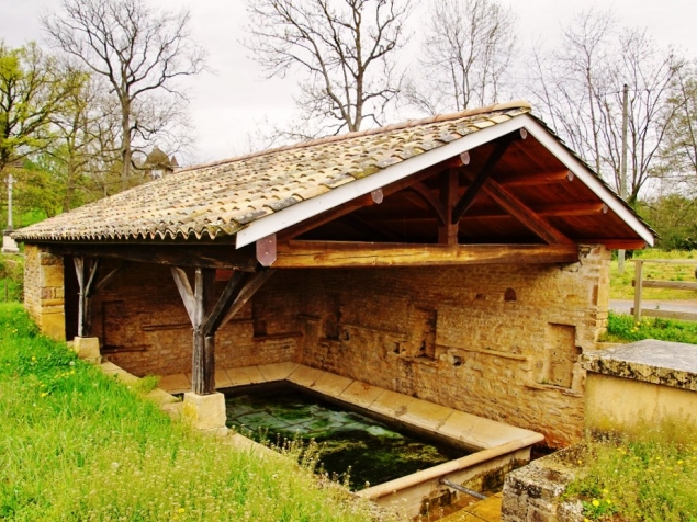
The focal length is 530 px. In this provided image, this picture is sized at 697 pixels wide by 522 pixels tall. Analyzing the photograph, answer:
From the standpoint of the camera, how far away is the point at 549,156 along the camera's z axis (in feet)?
18.2

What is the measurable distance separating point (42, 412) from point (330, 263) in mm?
2988

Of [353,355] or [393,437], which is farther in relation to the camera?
[353,355]

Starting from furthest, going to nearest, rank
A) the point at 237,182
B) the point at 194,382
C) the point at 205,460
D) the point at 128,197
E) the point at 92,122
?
1. the point at 92,122
2. the point at 128,197
3. the point at 237,182
4. the point at 194,382
5. the point at 205,460

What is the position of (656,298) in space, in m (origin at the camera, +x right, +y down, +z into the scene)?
(6.69, 0.82, 11.61)

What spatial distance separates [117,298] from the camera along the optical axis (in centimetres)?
960

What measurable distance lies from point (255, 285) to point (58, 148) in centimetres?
1947

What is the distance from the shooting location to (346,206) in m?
4.50

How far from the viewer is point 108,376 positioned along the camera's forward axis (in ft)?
21.1

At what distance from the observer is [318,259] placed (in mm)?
4628

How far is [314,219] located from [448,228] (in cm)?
171

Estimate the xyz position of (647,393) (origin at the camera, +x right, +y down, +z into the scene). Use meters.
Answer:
(2.15, 0.95, 3.86)

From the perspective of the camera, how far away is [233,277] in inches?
174

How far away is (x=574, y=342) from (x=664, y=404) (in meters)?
3.39

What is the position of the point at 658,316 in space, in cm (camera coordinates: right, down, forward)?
(453, 81, 782)

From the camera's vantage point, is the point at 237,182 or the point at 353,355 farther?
the point at 353,355

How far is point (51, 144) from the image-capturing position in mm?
19772

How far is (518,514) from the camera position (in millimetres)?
3715

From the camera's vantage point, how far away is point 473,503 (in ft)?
18.2

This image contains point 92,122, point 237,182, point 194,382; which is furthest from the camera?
point 92,122

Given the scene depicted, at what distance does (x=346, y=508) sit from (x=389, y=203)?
4.27 metres

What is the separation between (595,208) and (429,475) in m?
3.53

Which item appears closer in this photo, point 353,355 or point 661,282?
point 661,282
